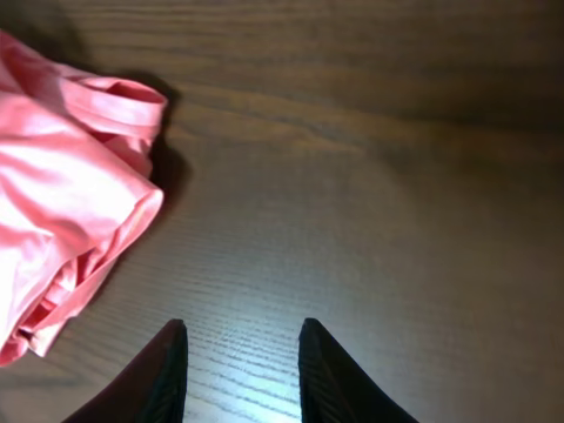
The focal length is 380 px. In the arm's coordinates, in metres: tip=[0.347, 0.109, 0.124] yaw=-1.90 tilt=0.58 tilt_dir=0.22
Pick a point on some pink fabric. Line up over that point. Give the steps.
Pink fabric: at (13, 233)
Where the gripper would land: (319, 282)
Offset right in the picture ≈ -0.192 m
Offset up in the picture ≈ 0.026 m
Picture right, in the arm's axes = (cos(yaw), sin(yaw)) = (cos(-1.90), sin(-1.90)) = (-0.323, -0.946)
Picture up, in the arm's axes = (-sin(yaw), cos(yaw)) = (0.946, -0.323)
Move = offset right × picture right + offset up × picture up = -0.192 × (-0.323, -0.946) + 0.026 × (0.946, -0.323) = (0.087, 0.173) m
New position = tip + move = (0.347, 0.109) + (0.087, 0.173) = (0.434, 0.282) m
Length of the move = √(0.087² + 0.173²) = 0.194 m
Already lined up (within 0.02 m)? 0.194 ≥ 0.02, so no
